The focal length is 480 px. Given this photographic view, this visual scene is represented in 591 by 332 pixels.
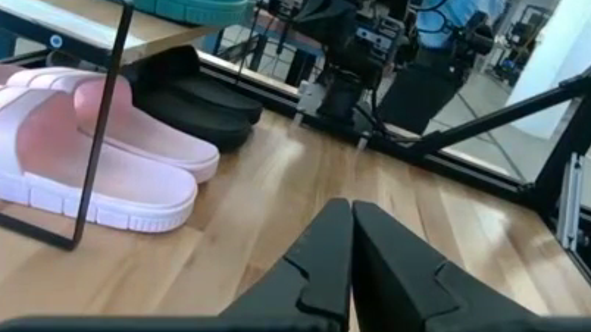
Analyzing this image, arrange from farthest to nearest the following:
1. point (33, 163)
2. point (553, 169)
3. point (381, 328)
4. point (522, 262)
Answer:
point (553, 169) → point (522, 262) → point (33, 163) → point (381, 328)

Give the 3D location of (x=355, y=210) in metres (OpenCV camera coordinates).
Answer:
(0.012, 0.009, 0.098)

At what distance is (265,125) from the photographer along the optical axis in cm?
68.6

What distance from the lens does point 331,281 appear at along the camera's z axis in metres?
0.07

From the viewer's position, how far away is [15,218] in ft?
1.13

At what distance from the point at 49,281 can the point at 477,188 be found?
0.64 m

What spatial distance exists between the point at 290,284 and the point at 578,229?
744 mm

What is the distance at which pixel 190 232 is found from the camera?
400 millimetres

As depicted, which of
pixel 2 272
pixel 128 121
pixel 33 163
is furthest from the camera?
pixel 128 121

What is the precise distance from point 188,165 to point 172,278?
13.1 centimetres

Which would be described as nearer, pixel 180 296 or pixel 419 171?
pixel 180 296

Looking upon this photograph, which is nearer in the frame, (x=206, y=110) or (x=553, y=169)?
(x=206, y=110)

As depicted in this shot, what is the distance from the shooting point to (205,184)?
1.577 feet

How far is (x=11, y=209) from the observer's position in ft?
1.15

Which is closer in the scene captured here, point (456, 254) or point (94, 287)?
point (94, 287)

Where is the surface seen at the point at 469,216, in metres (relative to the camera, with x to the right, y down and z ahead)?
(0.240, 0.069, 0.649)

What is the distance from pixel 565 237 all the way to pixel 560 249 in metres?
0.03

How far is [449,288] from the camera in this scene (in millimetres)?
65

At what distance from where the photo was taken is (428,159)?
75.4 centimetres

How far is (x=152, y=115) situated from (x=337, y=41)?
0.27 m

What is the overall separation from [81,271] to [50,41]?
5.81 inches

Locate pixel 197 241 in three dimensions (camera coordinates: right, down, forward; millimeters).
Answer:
(-79, 61, 393)

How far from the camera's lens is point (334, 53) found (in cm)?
70.8
